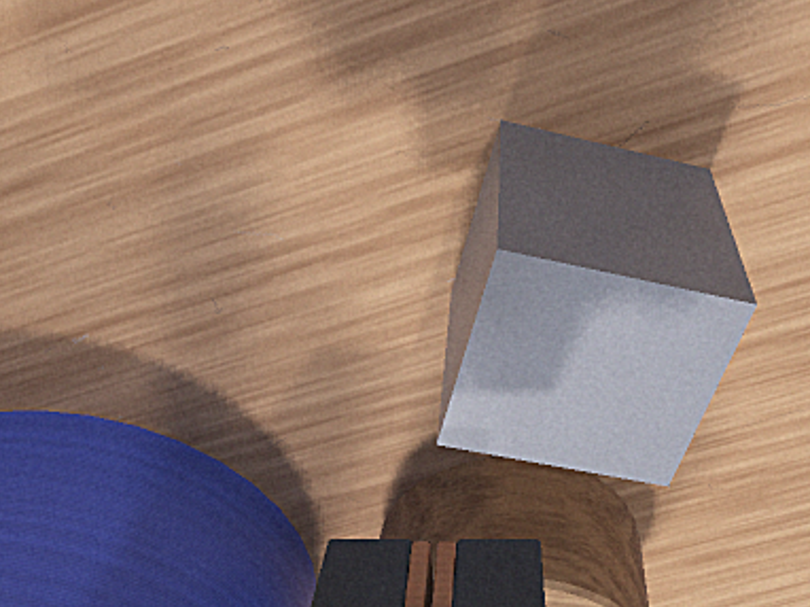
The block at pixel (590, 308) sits 4.0 centimetres from the gripper's fingertips.
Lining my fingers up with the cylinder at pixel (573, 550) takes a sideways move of 1.8 centimetres right.
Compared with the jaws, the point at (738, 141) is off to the right.
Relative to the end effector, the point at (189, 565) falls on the left.
